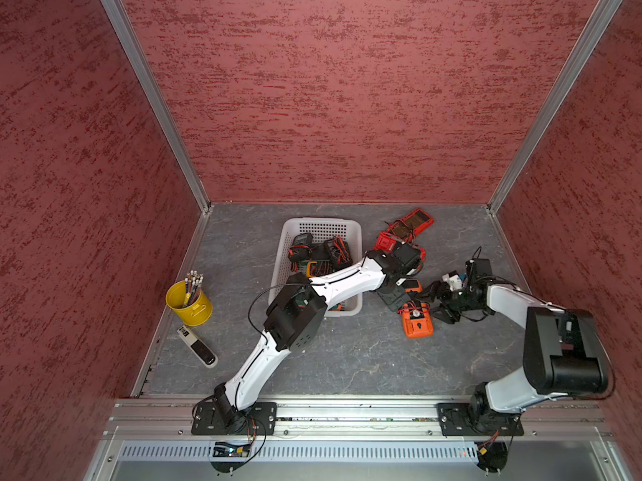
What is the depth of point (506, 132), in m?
1.020
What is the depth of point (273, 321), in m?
0.586
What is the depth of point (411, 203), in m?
1.263
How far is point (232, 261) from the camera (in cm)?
106.5
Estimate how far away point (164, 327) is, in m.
0.943
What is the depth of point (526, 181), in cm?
107.8
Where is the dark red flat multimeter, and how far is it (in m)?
(412, 224), 1.128 m
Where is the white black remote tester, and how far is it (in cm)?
(192, 341), 83.1 cm
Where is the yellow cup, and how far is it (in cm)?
(197, 313), 85.8 cm
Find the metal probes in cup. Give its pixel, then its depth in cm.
(194, 279), 80.9 cm
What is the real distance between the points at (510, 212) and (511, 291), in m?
0.657
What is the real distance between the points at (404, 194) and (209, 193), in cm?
79.8
